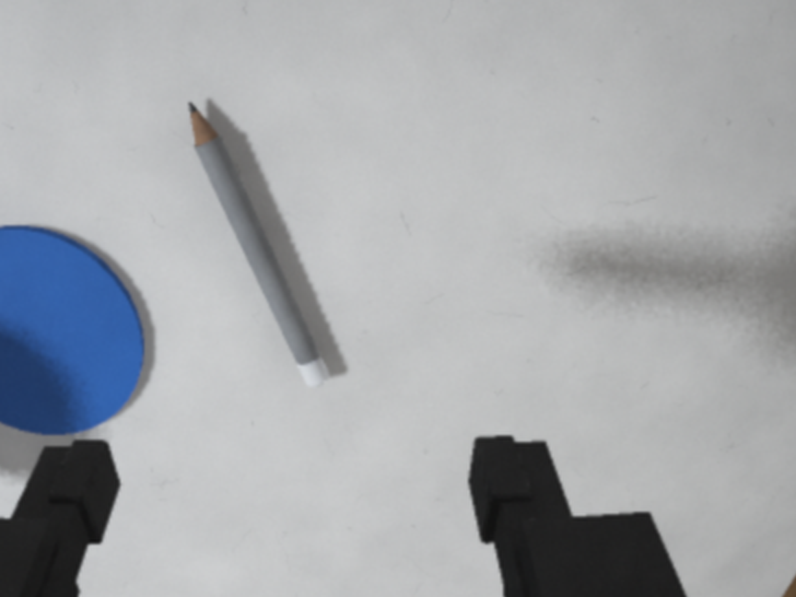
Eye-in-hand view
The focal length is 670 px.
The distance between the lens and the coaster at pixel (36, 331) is 0.220 metres.
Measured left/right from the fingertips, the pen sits 0.017 metres to the left.
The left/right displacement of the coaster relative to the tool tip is 0.100 metres to the left.
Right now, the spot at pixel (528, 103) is 0.140 metres from the gripper tips.
